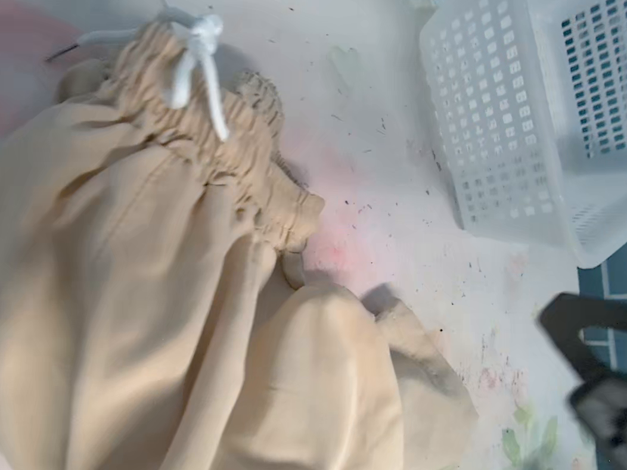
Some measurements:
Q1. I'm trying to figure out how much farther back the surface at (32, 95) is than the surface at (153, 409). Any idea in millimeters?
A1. 73

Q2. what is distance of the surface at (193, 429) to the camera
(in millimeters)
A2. 132

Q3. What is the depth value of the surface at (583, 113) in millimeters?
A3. 609

